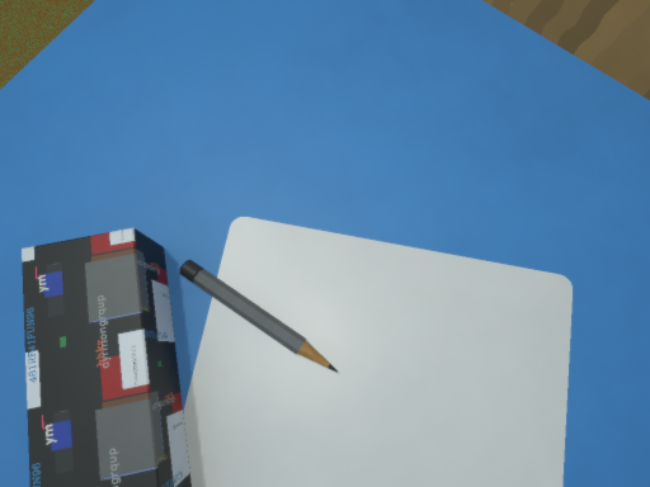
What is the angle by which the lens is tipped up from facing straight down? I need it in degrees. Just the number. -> 14
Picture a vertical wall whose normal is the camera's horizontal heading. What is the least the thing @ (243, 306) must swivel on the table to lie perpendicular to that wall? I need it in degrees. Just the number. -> 58
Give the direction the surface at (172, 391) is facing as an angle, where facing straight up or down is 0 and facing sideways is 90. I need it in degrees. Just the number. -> 90
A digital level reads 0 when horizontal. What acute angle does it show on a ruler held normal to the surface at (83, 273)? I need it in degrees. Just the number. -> 90
